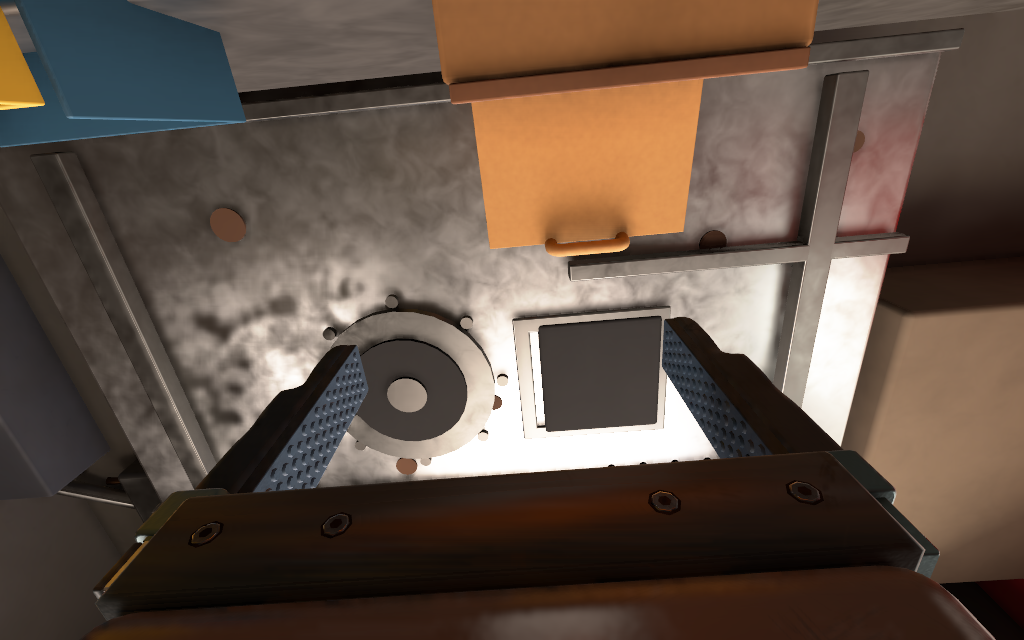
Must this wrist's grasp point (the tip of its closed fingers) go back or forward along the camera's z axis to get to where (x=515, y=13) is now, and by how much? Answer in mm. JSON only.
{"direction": "forward", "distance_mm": 20}

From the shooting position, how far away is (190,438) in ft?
3.849

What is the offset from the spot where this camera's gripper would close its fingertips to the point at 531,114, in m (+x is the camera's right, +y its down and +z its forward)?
(0.014, -0.153, 0.137)

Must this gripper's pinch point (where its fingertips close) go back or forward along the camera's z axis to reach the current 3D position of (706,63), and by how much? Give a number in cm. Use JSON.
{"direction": "forward", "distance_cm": 2.4}

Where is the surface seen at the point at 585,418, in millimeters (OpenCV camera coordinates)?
(195, 261, 1169)

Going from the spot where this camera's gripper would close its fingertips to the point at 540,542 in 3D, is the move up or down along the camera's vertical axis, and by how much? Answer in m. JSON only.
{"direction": "down", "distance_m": 0.018}

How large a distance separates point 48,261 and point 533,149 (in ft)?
4.277

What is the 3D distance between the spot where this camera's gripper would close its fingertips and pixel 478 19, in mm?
140

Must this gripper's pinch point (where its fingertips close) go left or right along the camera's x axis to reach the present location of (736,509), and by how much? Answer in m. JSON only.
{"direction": "right", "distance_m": 0.033}

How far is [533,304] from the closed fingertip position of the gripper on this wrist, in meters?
0.906

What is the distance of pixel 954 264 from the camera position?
144.8cm

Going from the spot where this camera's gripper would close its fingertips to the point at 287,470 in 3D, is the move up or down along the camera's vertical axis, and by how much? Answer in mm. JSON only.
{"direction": "down", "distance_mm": 24}

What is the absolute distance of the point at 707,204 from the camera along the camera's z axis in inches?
38.28

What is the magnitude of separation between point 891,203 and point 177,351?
1.722m

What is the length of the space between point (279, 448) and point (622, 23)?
20.2 cm

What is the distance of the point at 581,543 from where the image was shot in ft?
0.202

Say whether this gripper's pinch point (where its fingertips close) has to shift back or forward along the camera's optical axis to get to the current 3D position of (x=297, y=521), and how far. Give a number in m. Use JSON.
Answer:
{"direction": "back", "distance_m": 0.094}

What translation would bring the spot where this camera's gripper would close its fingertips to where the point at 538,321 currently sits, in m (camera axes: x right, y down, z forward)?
(0.064, -0.009, 0.900)

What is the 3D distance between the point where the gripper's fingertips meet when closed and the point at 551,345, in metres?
0.926

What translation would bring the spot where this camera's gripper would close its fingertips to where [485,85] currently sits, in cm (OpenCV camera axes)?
(-1.1, -11.4, 2.8)
